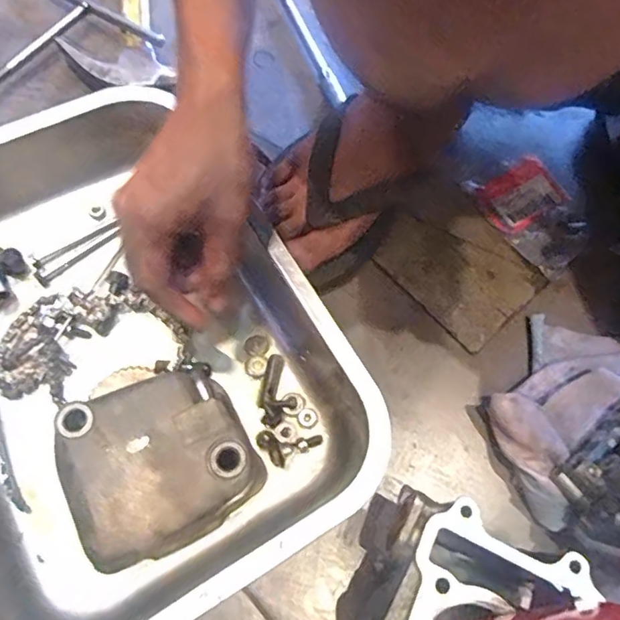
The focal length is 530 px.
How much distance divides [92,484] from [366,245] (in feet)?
0.879

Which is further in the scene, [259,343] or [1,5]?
[1,5]

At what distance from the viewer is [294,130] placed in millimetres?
490

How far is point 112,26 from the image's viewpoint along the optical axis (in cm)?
50.6

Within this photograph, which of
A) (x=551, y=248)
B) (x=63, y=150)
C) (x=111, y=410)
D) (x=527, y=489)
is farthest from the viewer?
(x=551, y=248)

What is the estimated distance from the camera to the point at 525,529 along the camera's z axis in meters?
0.371

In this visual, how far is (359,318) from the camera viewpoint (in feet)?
1.376

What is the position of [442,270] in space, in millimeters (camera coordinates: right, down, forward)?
(111, -33, 443)

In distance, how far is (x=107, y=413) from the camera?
0.329 m

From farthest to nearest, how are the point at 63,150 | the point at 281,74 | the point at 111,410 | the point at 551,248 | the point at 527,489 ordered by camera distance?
1. the point at 281,74
2. the point at 551,248
3. the point at 63,150
4. the point at 527,489
5. the point at 111,410

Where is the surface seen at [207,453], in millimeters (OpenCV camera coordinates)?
(-62, 87, 323)

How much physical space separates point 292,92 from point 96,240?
231mm

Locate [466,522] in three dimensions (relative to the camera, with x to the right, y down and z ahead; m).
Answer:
(0.084, 0.115, 0.287)

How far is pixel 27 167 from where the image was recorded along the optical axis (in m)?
0.406

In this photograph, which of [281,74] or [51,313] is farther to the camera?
[281,74]

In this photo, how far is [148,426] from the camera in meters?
0.326

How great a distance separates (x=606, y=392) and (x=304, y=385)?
0.215 meters

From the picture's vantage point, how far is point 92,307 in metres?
0.395

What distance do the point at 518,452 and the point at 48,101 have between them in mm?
492

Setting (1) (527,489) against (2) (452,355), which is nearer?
(1) (527,489)

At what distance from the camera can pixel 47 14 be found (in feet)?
1.745

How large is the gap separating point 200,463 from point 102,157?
0.846ft
